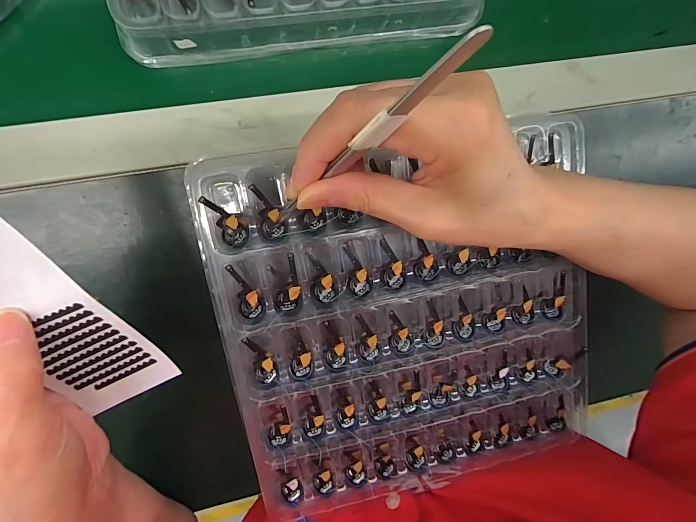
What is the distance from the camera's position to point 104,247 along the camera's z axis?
0.864 ft

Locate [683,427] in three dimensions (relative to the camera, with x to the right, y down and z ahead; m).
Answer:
(0.200, 0.100, 0.214)

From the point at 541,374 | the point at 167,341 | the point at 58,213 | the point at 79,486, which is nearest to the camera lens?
the point at 79,486

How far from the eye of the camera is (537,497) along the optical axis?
0.229m

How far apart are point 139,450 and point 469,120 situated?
374 millimetres

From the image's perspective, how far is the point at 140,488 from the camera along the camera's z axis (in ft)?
0.819

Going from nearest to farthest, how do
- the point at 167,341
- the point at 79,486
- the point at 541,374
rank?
the point at 79,486, the point at 541,374, the point at 167,341

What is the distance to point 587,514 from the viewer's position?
211mm

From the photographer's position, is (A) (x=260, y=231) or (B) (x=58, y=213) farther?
(B) (x=58, y=213)

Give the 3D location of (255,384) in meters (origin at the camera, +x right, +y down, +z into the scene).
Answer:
(-0.063, 0.084, 0.238)

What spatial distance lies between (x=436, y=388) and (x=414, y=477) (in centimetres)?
7.7

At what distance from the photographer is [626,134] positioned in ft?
1.118

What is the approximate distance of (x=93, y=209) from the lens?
25.6 cm

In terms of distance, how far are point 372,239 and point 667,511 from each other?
0.221 metres

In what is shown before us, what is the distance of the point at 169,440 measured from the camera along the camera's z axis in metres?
0.323

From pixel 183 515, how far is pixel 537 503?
0.920 ft

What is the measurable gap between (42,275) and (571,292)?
33.1 centimetres

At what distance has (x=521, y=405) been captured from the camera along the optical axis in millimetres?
281

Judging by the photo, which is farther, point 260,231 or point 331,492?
point 331,492

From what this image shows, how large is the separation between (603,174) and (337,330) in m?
0.306

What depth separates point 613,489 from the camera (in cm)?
21.5

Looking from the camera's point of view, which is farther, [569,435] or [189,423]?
[189,423]

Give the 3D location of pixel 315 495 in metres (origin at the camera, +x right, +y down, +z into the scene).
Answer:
(-0.024, 0.175, 0.262)
